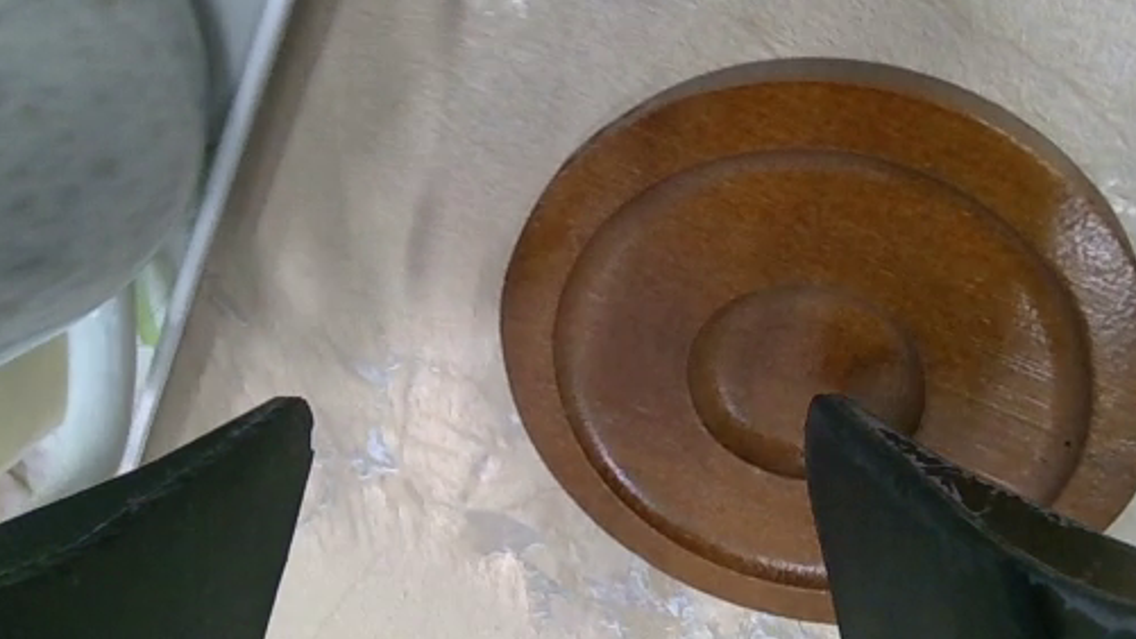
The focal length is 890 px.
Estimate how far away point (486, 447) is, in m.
0.194
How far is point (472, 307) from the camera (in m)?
0.177
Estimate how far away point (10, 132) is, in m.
0.107
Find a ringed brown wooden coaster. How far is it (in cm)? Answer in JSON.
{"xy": [783, 234], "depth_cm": 14.1}
